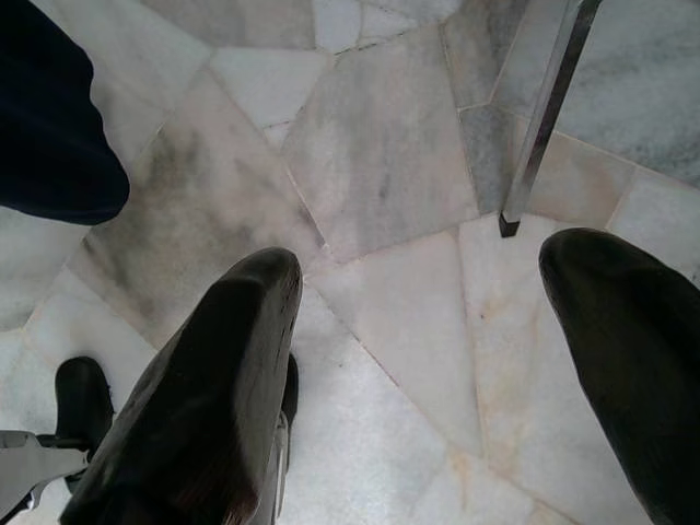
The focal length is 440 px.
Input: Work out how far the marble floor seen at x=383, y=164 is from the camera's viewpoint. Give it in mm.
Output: About 654 mm
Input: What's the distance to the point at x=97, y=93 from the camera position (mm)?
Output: About 662 mm
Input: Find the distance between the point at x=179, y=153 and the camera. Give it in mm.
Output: About 652 mm
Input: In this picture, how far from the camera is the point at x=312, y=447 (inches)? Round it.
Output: About 24 in
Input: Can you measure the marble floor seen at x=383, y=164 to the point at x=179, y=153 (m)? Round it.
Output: About 0.30 m
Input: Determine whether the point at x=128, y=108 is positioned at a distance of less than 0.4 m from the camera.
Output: No
